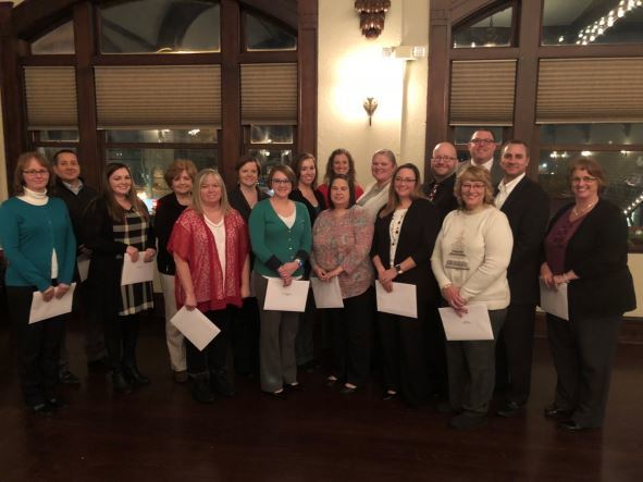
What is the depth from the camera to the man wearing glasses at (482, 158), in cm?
283.8
